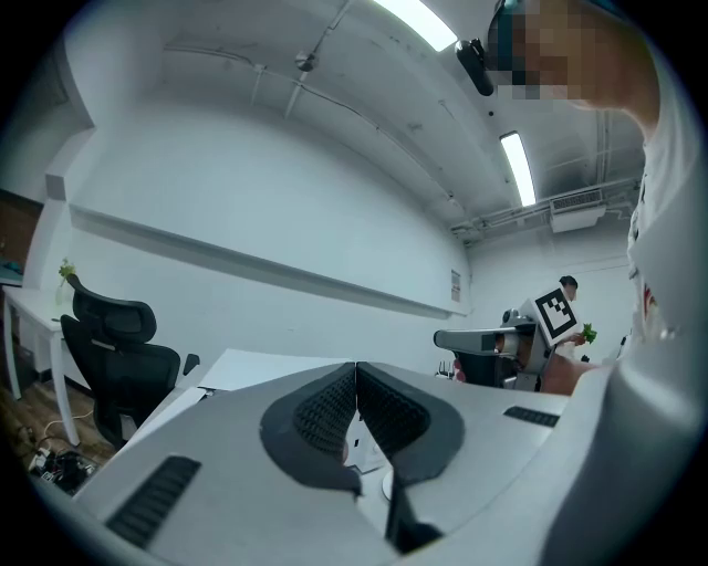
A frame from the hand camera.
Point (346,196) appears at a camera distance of 1.59 metres.
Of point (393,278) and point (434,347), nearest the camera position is point (393,278).
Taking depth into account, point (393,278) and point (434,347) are 1.49 metres apart.
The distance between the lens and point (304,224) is 1.32 metres.
